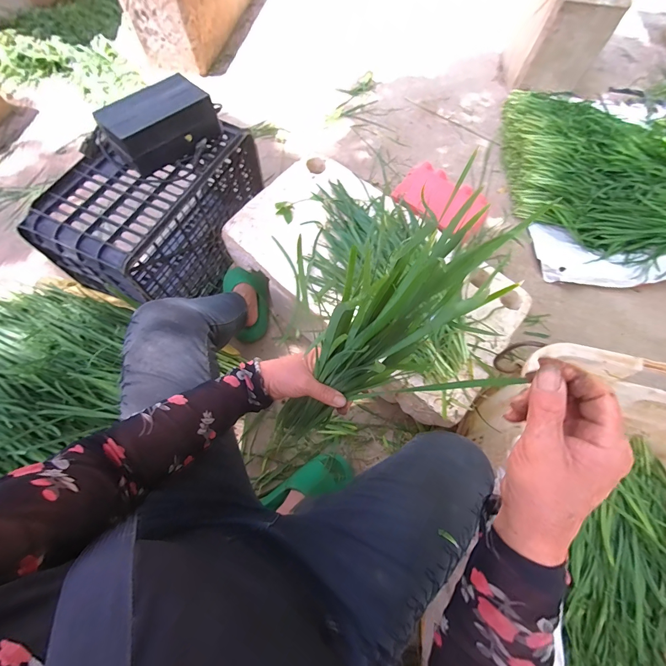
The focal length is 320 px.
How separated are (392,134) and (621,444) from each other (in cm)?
133.5

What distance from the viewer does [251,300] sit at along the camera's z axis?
0.840 metres

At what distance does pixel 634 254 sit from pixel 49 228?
1.542m

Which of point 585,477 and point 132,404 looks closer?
point 585,477

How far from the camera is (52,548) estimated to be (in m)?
0.221

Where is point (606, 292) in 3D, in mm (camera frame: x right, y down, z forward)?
(841, -125, 987)

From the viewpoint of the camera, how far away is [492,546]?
0.256 meters

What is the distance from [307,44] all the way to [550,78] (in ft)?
3.399

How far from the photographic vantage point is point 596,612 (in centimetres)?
62.4

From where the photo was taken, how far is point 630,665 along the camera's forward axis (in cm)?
61.9

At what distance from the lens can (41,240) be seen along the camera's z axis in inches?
25.33

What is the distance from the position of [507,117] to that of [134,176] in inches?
49.10

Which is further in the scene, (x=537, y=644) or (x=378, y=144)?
(x=378, y=144)

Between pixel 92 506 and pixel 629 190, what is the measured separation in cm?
148.0

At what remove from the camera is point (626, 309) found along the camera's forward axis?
970 millimetres

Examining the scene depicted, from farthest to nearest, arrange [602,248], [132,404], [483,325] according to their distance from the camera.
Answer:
[602,248] → [483,325] → [132,404]

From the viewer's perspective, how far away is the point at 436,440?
1.742ft

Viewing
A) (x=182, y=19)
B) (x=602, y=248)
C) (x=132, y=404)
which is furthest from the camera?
(x=182, y=19)

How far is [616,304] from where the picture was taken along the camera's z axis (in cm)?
97.5

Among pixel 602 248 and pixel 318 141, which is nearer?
pixel 602 248

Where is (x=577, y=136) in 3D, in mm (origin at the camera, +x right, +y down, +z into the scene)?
(783, -629, 1028)

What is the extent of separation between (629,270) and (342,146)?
40.42 inches

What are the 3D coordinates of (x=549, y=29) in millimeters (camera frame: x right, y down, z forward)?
(752, -1054, 1116)
